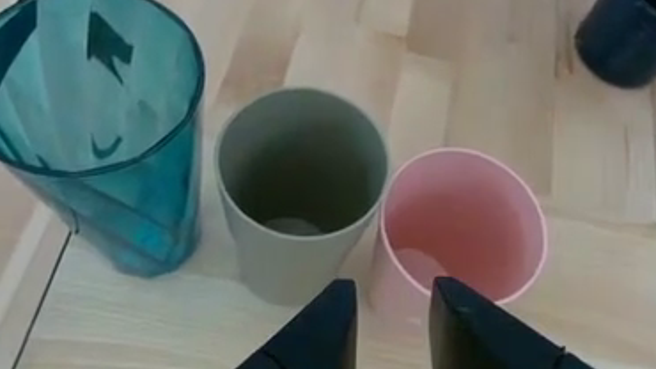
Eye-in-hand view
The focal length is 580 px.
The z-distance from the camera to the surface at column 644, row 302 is 37.5 centimeters.
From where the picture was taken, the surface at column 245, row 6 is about 50.6 centimeters away.
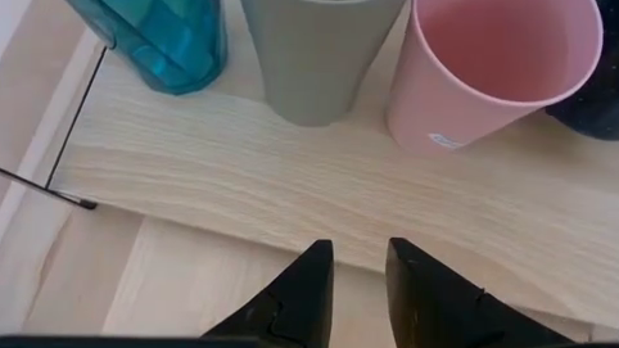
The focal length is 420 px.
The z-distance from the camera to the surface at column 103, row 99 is 26.1 centimeters.
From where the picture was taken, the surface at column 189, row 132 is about 25.9 centimeters away.
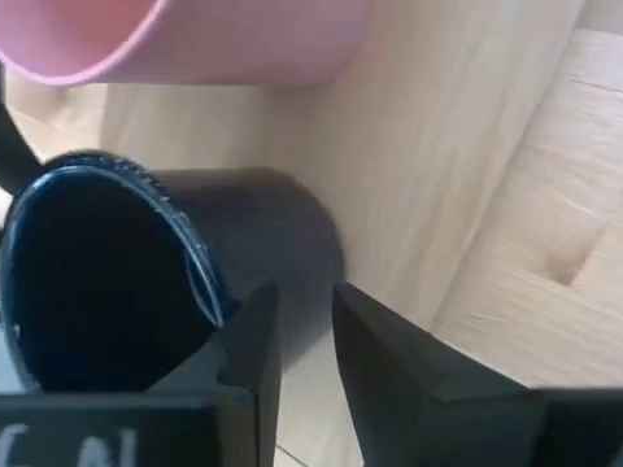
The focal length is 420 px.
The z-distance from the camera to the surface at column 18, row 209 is 13.2 centimeters.
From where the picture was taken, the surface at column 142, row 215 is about 16.0 centimeters away.
